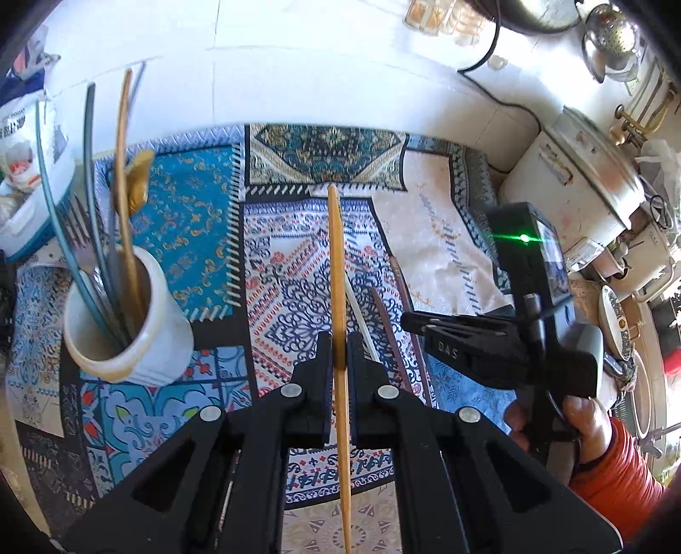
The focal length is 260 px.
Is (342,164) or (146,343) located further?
(342,164)

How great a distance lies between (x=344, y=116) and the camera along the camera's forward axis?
12.89 inches

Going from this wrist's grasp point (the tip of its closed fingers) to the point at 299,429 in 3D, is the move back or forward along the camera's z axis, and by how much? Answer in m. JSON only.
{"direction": "back", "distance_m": 0.063}

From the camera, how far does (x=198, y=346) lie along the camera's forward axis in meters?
0.206

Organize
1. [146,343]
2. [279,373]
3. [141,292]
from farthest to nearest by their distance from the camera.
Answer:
[279,373]
[141,292]
[146,343]

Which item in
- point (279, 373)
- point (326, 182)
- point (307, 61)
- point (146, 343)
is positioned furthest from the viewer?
point (326, 182)

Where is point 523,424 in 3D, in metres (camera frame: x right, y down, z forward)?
(0.117, 0.096, 0.117)

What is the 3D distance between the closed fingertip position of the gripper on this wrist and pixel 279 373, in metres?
0.113

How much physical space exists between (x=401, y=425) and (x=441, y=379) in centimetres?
21.6

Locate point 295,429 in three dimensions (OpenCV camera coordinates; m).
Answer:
(-0.014, 0.046, 0.067)

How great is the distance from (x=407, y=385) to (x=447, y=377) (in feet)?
0.171

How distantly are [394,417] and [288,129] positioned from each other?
0.351m

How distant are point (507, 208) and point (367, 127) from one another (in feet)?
0.982

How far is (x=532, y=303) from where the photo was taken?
109 mm

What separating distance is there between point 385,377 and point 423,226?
0.977ft

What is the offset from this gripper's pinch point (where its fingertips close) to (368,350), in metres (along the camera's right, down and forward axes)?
(0.027, 0.038, 0.114)

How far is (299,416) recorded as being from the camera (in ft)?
0.237

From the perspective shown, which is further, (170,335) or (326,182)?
(326,182)

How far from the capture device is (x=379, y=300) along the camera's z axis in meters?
0.271

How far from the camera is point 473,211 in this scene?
421 mm

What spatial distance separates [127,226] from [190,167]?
236 millimetres

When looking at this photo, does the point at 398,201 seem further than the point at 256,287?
Yes

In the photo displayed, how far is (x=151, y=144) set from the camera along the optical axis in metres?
0.257

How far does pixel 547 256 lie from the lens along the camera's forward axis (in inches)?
4.26

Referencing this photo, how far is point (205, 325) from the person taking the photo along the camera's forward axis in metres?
0.218

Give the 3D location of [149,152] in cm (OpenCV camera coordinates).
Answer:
(-12.7, -8.1, 12.5)

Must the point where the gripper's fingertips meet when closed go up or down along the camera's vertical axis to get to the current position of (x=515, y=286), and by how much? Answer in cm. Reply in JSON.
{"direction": "up", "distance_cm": 2.9}
